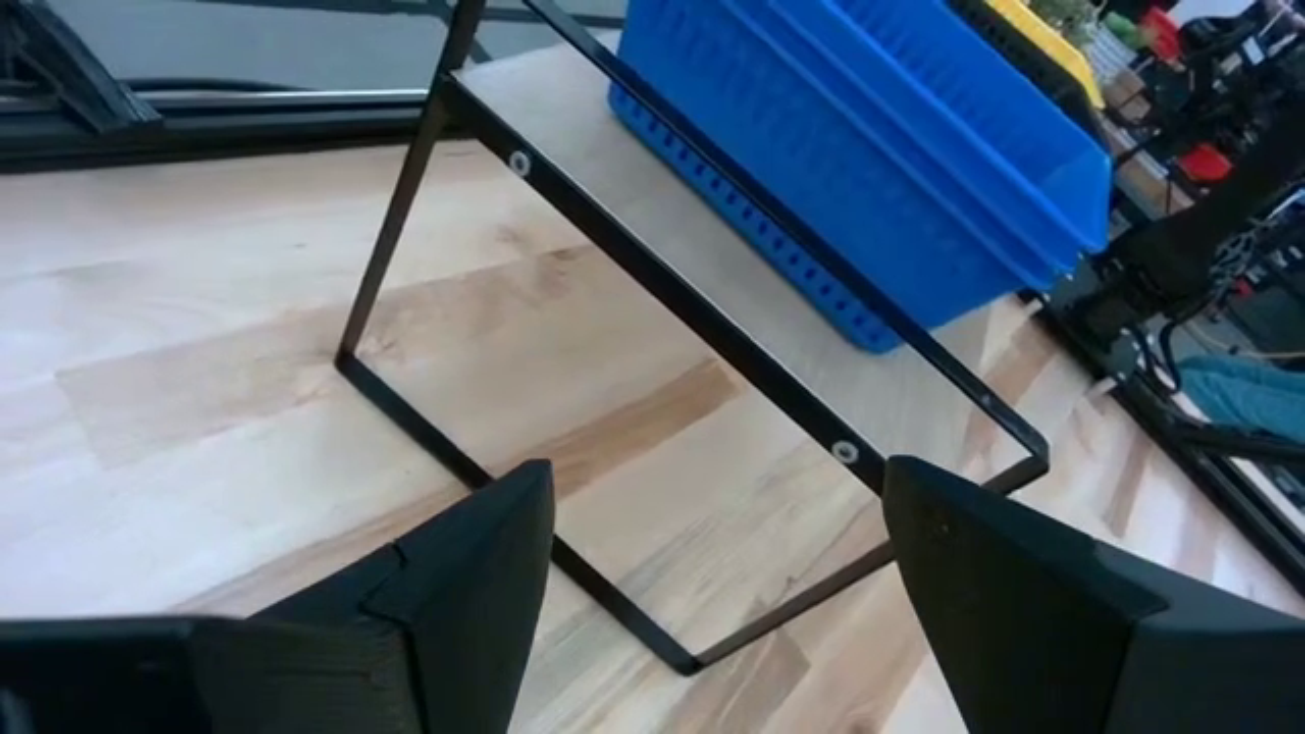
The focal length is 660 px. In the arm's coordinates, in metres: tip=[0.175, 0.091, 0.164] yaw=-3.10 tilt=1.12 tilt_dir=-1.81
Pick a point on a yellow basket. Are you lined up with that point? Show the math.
Yellow basket: pixel (1053, 49)
Where the gripper would land, going straight down: (432, 714)
Offset right in the image ≈ 0.216 m
Offset up in the image ≈ 0.316 m
Image right, in the arm's axes = (cos(yaw), sin(yaw)) = (cos(-3.10), sin(-3.10)) = (-0.999, -0.042)
Image up, in the arm's axes = (-sin(yaw), cos(yaw)) = (0.042, -0.999)
Move = offset right × image right + offset up × image up = 0.216 × (-0.999, -0.042) + 0.316 × (0.042, -0.999) = (-0.203, -0.325) m
New position = tip + move = (0.175, 0.091) + (-0.203, -0.325) = (-0.028, -0.234) m
Length of the move = √((-0.203)² + (-0.325)²) = 0.383 m
Lined up (within 0.02 m)? 0.383 ≥ 0.02, so no
